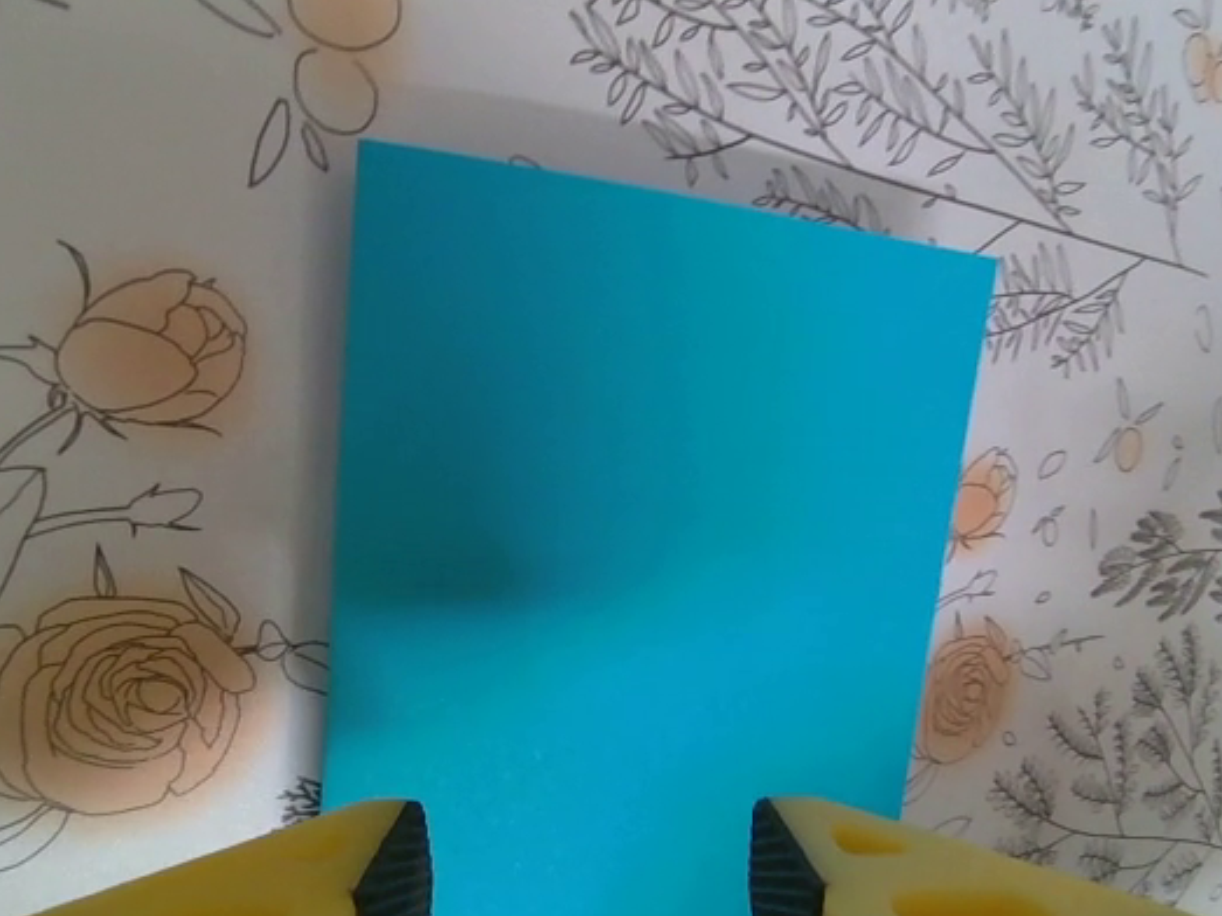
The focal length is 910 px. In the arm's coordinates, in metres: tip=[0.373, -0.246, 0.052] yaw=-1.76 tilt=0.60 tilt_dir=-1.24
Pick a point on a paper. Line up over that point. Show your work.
Paper: at (636, 550)
Where the gripper would land: (478, 741)
Offset right in the image ≈ 0.022 m
Offset up in the image ≈ 0.024 m
Image right, in the arm's axes = (cos(yaw), sin(yaw)) = (cos(-1.76), sin(-1.76)) = (-0.188, -0.982)
Image up, in the arm's axes = (-sin(yaw), cos(yaw)) = (0.982, -0.188)
Move = offset right × image right + offset up × image up = 0.022 × (-0.188, -0.982) + 0.024 × (0.982, -0.188) = (0.019, -0.026) m
Target = tip + move = (0.373, -0.246) + (0.019, -0.026) = (0.392, -0.272) m
Distance to move = √(0.019² + (-0.026)²) = 0.032 m
Lined up before the move (within 0.02 m)? 0.032 ≥ 0.02, so no
